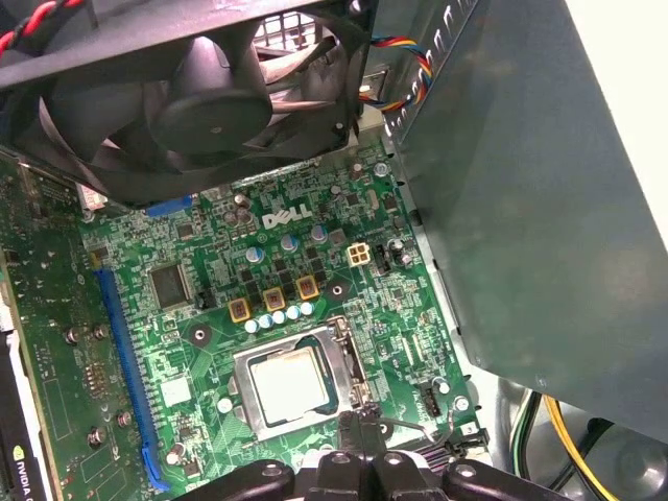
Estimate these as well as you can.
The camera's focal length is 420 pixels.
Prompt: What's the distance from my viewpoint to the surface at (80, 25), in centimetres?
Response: That's 8.1 centimetres.

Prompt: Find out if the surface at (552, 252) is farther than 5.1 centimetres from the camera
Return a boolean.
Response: true

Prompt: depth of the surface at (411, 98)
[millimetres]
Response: 176 millimetres.

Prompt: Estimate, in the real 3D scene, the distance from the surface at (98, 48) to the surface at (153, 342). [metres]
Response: Roughly 0.163 metres in a straight line.

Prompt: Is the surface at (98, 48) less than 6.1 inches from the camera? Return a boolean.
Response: true

